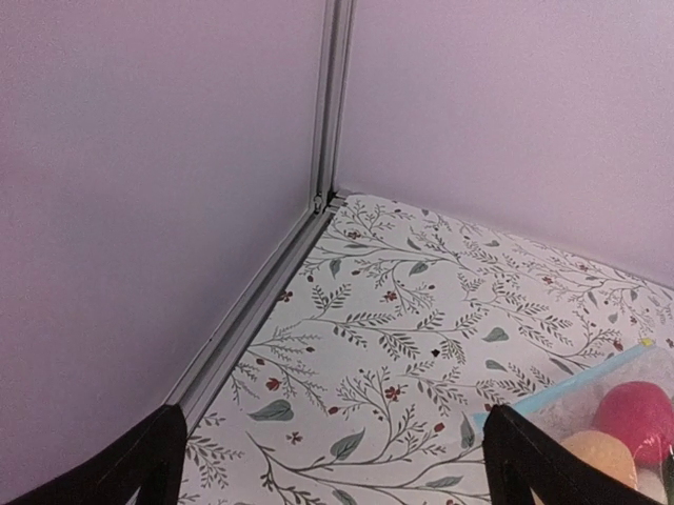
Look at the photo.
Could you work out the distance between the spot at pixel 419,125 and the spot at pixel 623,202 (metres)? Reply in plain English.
As the crow flies, the spot at pixel 419,125 to the spot at pixel 623,202 is 0.336 meters.
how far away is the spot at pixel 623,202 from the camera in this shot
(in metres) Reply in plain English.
The picture puts the spot at pixel 623,202 at a depth of 0.414 meters.
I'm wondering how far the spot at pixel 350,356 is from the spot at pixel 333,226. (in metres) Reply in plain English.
distance from the spot at pixel 333,226 to the spot at pixel 350,356 is roughly 0.195 meters
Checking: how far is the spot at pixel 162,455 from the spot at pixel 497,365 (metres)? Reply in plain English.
From the spot at pixel 162,455 to the spot at pixel 497,365 it is 0.303 meters.
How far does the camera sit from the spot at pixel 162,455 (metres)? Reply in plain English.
In camera coordinates, the spot at pixel 162,455 has a depth of 0.079 meters.
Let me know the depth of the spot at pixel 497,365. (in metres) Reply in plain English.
The spot at pixel 497,365 appears at a camera distance of 0.300 meters.
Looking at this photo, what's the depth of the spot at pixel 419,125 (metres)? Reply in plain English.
The estimated depth of the spot at pixel 419,125 from the camera is 0.471 meters.
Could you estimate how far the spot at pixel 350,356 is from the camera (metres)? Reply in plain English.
Looking through the camera, the spot at pixel 350,356 is about 0.301 meters away.
